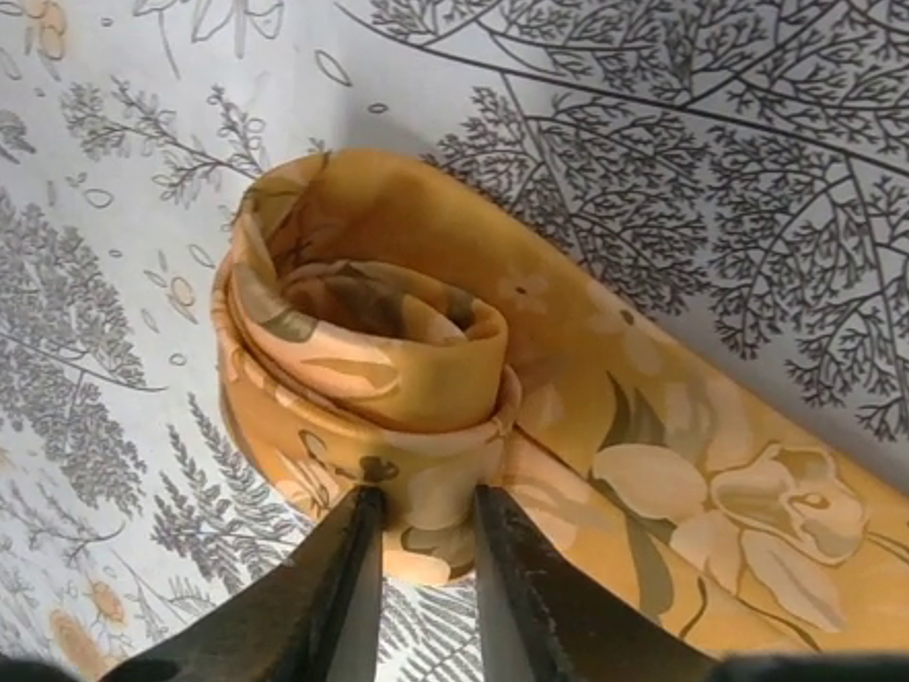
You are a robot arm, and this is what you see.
[request] sideways move needed to align with the floral cloth at pixel column 887, row 124 (cm)?
[reply] 5.7 cm to the right.
[request] What is the forward (approach-axis) distance from the jaw tips to the floral cloth at pixel column 887, row 124 (cm)?
[reply] 1.3 cm.
